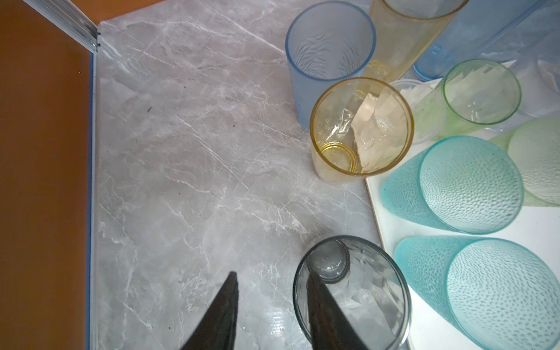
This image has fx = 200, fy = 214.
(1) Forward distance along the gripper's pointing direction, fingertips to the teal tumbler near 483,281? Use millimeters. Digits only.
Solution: 39
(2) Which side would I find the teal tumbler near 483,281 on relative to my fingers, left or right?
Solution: right
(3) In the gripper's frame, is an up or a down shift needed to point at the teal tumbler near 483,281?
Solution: down
